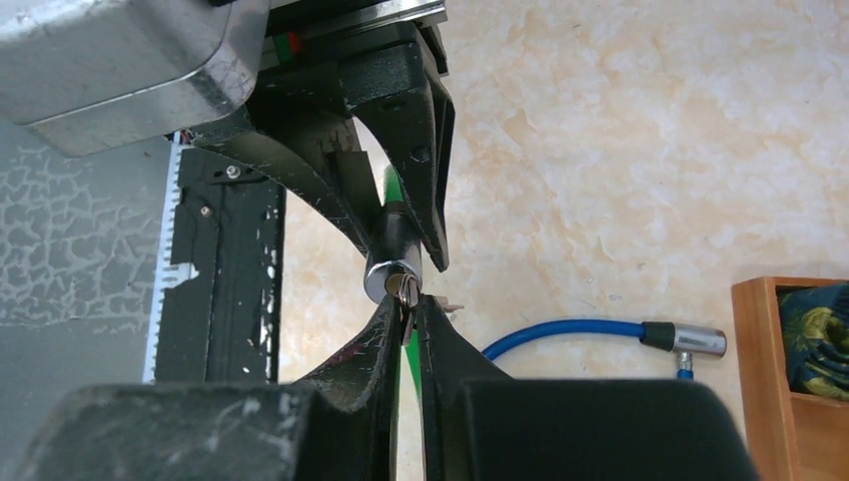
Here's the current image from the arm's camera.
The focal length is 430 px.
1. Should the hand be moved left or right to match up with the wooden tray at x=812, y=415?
right
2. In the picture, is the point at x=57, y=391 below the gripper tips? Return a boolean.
true
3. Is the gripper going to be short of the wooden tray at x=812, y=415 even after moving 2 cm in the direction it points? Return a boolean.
true
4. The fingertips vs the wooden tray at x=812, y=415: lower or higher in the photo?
higher
